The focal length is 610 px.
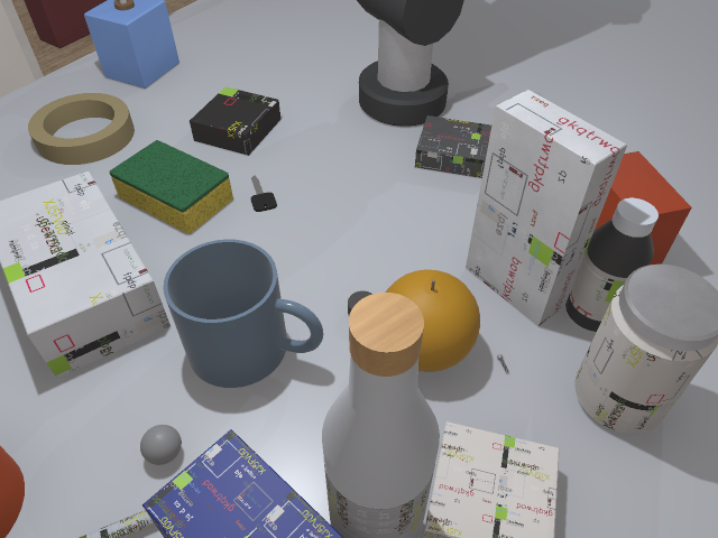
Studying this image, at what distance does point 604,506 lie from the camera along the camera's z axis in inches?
16.59

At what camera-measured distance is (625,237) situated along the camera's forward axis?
0.46 meters

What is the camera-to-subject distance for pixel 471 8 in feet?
3.11

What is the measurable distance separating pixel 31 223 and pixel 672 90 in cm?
76.4

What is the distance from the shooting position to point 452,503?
39.6 cm

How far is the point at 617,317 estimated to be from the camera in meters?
0.40

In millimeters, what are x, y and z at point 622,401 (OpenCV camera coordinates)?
(188, 95, 428)

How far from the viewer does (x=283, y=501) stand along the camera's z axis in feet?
1.14

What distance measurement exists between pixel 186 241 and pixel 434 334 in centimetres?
28.1

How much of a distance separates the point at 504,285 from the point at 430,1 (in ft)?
1.02

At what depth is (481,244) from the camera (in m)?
0.54

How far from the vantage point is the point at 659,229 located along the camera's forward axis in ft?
1.72

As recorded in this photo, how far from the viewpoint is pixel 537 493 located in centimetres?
40.0

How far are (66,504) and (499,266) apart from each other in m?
0.38

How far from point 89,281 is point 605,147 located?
15.61 inches

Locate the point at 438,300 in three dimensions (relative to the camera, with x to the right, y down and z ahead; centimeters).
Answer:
(5.9, 2.4, 45.1)

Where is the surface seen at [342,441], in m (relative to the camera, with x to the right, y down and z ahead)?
(-0.007, 0.081, 0.287)
